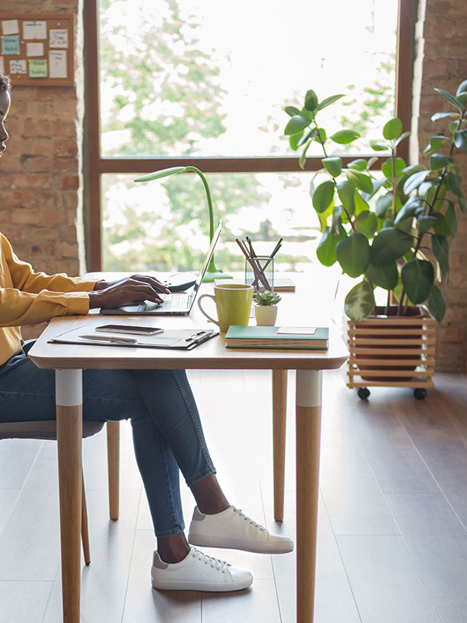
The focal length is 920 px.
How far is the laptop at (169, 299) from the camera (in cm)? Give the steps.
Edges: (100, 313), (221, 225)
True size parallel to the image plane ≈ 36.5 cm
Size in pixels = √((221 - 100)² + (313 - 225)²) = 150 px
Depth = focal length · true size / size in pixels = 920 · 36.5 / 150 = 223.9 cm
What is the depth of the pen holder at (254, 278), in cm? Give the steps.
Edges: (259, 255), (259, 291)
True size parallel to the image plane ≈ 9.0 cm
Size in pixels = 291 - 255 = 36 px
Depth = focal length · true size / size in pixels = 920 · 9.0 / 36 = 230.0 cm
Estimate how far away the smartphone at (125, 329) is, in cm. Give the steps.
Edges: (96, 327), (163, 332)
True size parallel to the image plane ≈ 14.9 cm
Size in pixels = √((163 - 96)² + (332 - 327)²) = 67 px
Depth = focal length · true size / size in pixels = 920 · 14.9 / 67 = 204.6 cm
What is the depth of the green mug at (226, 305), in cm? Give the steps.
Edges: (196, 301), (252, 301)
True size parallel to the image plane ≈ 12.3 cm
Size in pixels = 252 - 196 = 56 px
Depth = focal length · true size / size in pixels = 920 · 12.3 / 56 = 202.1 cm
